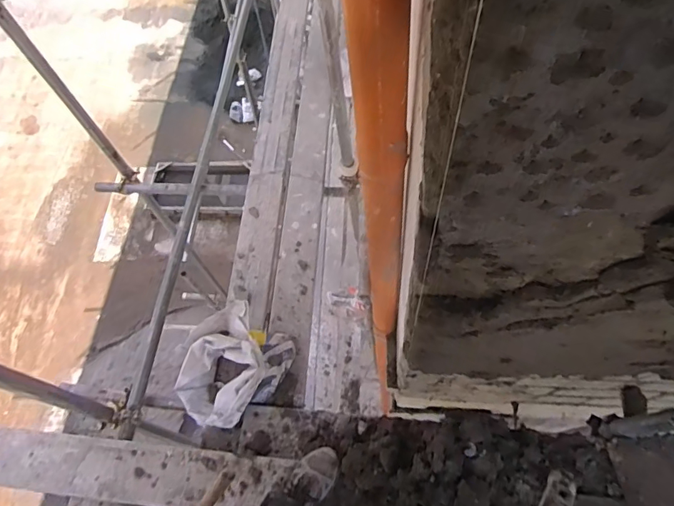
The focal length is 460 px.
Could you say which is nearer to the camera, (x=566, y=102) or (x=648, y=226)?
(x=566, y=102)

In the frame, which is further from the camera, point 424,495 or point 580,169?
point 424,495

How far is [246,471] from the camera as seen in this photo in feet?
4.417

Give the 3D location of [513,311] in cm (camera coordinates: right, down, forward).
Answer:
(31.9, 10.1, 85.1)

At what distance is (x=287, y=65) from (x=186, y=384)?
1421mm

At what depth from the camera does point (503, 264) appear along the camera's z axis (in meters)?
0.725

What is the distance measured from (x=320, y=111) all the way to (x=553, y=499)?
173.1 cm

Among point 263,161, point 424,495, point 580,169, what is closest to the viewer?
point 580,169

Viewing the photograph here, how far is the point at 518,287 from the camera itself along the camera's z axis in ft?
2.633

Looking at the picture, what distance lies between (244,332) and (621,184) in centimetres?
114.0

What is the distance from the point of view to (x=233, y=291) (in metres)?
1.649

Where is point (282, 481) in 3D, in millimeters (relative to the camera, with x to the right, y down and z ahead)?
(-143, 594, 1317)

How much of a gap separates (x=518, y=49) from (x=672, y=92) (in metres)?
0.139

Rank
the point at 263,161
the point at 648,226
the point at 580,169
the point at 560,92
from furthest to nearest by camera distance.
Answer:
the point at 263,161
the point at 648,226
the point at 580,169
the point at 560,92

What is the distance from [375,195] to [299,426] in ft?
2.480

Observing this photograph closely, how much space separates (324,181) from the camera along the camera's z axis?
1.852 m

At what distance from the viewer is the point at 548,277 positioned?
762 millimetres

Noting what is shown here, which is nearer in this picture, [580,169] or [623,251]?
[580,169]

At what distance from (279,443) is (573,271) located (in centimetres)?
100.3

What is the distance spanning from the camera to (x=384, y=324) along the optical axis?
2024 mm

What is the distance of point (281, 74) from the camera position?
2.065 m

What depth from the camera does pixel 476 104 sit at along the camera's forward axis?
401 millimetres

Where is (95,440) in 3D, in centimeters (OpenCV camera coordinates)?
(-69.1, 52.3, 141.6)
